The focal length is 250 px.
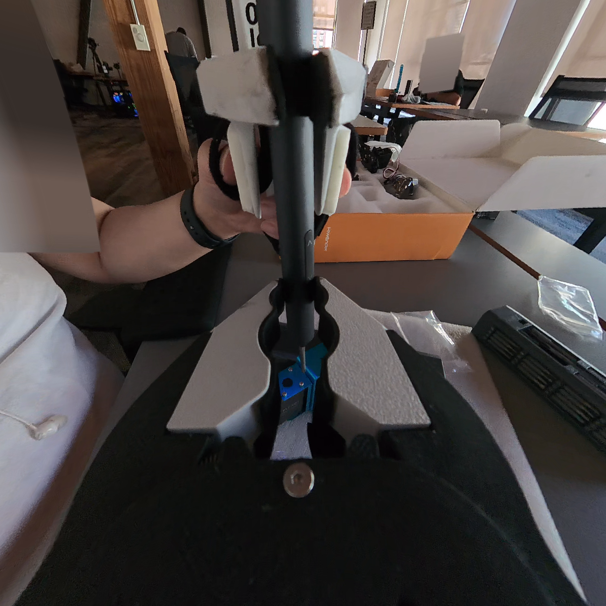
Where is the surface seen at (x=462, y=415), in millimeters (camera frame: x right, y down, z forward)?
(42, 29, 66)

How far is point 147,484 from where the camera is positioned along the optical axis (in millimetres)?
53

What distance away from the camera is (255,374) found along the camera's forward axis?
78 mm

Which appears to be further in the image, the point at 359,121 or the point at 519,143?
the point at 359,121

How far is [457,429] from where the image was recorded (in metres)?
0.063

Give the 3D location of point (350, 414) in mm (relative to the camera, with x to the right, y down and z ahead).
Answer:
(13, 30, 68)

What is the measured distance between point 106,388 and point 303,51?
1.085ft

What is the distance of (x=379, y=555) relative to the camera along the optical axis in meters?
0.041

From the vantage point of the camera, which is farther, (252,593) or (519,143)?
(519,143)

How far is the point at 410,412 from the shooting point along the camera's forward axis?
67 mm

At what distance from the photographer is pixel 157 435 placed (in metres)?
0.062

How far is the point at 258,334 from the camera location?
9.4 centimetres

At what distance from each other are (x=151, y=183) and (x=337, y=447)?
3.375m

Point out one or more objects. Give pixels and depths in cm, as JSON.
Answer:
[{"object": "dark grey table", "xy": [426, 278], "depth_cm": 40.3}, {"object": "open orange box", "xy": [393, 236], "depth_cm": 39.9}, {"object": "screwdriver", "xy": [293, 203], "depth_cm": 10.1}, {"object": "white foam sheet", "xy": [485, 399], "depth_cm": 24.7}, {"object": "small blue metal block", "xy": [295, 383], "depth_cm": 19.5}, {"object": "black bit case", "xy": [541, 360], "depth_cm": 24.8}]

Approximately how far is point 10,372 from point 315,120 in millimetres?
282

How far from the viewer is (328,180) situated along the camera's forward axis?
11.1 centimetres

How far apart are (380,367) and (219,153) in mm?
126

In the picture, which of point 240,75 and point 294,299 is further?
point 294,299
